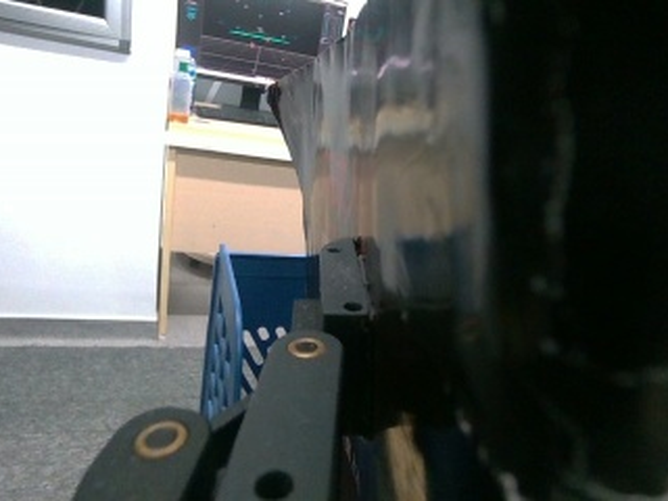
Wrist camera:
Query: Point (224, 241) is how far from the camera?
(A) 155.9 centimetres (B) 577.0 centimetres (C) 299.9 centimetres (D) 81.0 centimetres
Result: (A)
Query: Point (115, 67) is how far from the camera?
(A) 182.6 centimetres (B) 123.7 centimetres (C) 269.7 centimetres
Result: (B)
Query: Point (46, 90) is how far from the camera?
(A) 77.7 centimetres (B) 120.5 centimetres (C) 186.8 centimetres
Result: (B)
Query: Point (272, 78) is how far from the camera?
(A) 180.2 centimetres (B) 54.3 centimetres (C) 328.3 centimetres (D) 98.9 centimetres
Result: (A)
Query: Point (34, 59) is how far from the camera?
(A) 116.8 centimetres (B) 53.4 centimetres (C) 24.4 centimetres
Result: (A)
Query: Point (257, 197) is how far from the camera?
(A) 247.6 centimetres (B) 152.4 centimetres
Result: (B)
